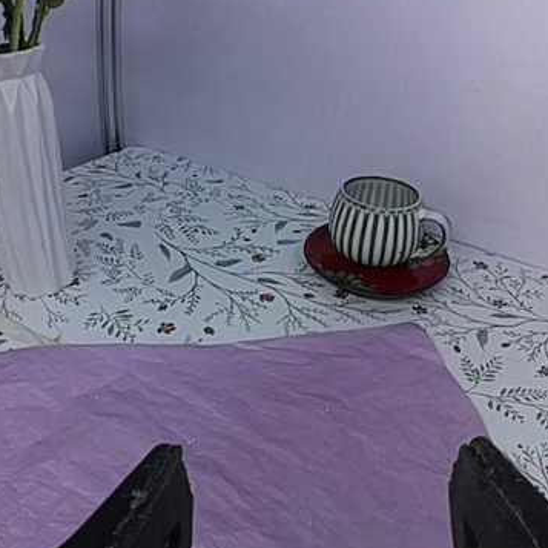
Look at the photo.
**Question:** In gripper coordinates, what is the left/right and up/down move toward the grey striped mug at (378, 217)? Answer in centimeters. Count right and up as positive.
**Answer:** 6.4, -14.5

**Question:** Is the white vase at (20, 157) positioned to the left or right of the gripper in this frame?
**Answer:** left

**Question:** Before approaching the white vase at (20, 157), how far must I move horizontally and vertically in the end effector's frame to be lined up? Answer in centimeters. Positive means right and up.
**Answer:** -25.7, -5.3

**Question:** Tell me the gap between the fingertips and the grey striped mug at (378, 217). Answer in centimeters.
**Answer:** 42.4

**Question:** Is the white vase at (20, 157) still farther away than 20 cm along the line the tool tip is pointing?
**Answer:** Yes

